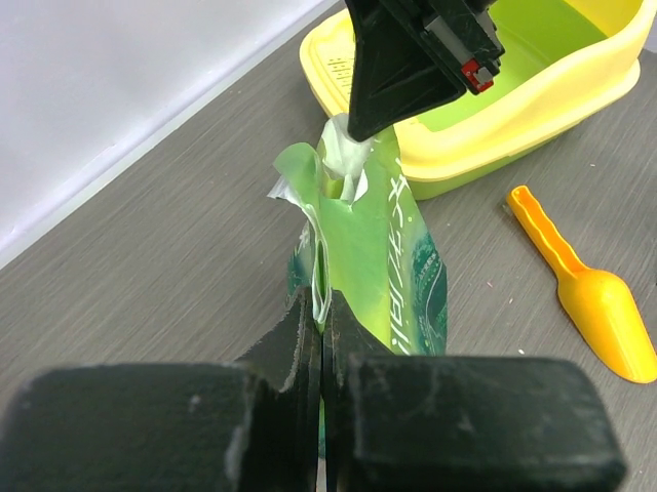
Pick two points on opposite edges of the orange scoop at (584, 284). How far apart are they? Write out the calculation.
Real size ~ 5.0 cm
Edge pixels: (561, 300), (605, 270)
Size in the image = sqrt((605 - 561)**2 + (300 - 270)**2) = 53 px
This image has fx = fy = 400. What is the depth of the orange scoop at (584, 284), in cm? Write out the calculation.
Depth = focal length * real size / size in the image = 400 * 5.0 / 53 = 37.7 cm
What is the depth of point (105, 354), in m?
0.421
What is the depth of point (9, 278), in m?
0.464
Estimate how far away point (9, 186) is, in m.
0.468
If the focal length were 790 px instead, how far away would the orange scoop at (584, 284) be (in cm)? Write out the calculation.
Depth = focal length * real size / size in the image = 790 * 5.0 / 53 = 74.5 cm
